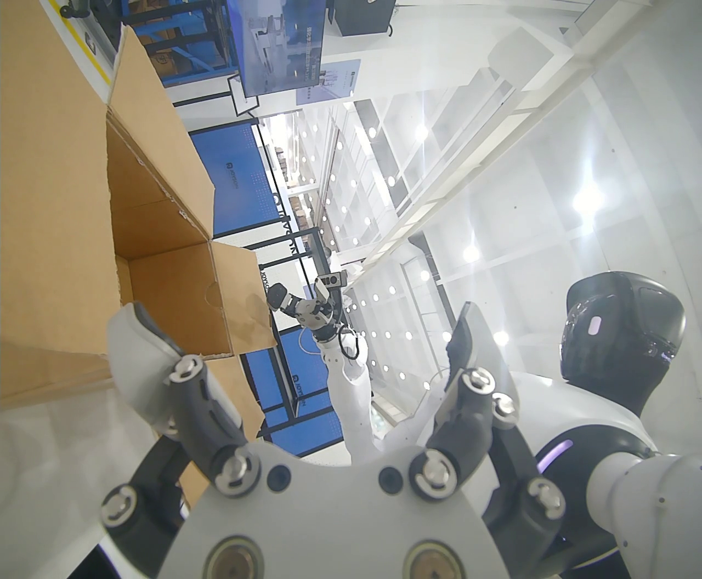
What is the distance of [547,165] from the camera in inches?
176.56

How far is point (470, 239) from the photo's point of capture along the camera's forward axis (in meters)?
5.564

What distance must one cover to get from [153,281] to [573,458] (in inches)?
26.99

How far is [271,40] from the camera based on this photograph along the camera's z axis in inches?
83.09

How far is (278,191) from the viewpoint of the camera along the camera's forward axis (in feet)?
11.275

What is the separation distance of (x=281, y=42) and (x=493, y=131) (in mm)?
3842

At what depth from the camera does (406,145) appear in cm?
503.5

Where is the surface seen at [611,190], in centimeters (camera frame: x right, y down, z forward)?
(448.5, -168.4, 391.9)

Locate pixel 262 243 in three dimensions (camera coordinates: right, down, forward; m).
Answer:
(-0.321, -0.221, 1.150)

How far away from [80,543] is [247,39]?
9.848 feet

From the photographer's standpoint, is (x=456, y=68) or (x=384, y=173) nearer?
(x=456, y=68)

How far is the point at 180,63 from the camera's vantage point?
2.472 m

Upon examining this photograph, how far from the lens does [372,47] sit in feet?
9.836

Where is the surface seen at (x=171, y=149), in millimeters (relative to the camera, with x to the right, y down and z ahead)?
(-224, -197, 346)

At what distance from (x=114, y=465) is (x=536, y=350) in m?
6.370

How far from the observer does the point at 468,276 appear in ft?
18.574

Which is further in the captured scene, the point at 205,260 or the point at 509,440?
the point at 205,260

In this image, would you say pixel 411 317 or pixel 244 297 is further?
pixel 411 317

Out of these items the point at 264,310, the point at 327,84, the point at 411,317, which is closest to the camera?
the point at 264,310

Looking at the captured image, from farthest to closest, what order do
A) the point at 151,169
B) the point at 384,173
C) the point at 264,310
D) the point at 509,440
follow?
the point at 384,173 > the point at 264,310 > the point at 151,169 > the point at 509,440

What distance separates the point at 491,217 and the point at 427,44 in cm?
332.7

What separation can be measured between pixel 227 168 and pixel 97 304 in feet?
12.641

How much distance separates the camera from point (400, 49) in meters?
3.108
